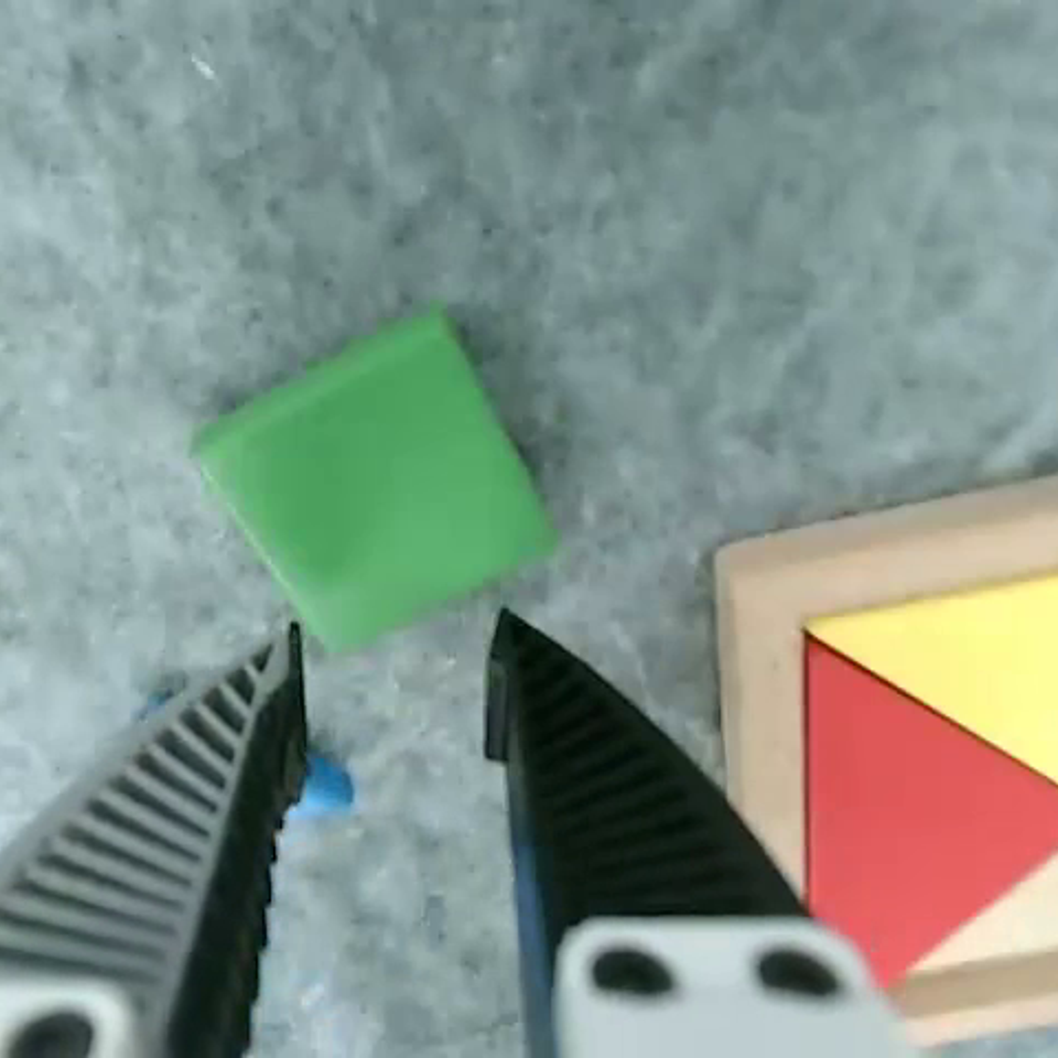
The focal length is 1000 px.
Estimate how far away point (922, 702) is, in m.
0.154
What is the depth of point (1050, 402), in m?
0.138
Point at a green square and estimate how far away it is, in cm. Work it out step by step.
Location: (373, 474)
Opposite edges: (256, 552), (499, 422)
Span in the image = √((499 - 256)² + (552 - 422)²) = 276 px
Real span ≈ 3.8 cm
Depth = focal length × real span / span in the image = 1000 × 3.8 / 276 = 13.8 cm
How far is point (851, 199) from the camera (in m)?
0.125
